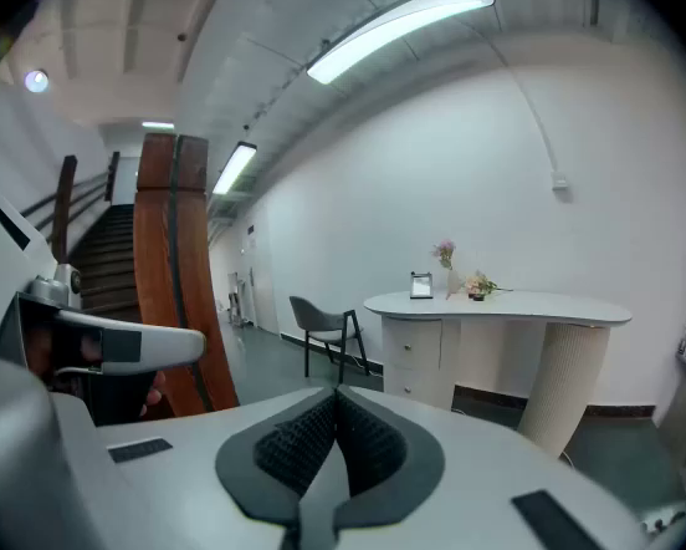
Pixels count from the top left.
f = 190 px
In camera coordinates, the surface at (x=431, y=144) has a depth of 1.133 m.
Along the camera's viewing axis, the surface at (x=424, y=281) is 0.982 m out.
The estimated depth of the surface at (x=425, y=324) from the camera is 0.731 m.
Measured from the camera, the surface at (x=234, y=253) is 4.253 m away.
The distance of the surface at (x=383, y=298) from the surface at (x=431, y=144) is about 1.124 m.
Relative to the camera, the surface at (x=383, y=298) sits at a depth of 1.060 m.
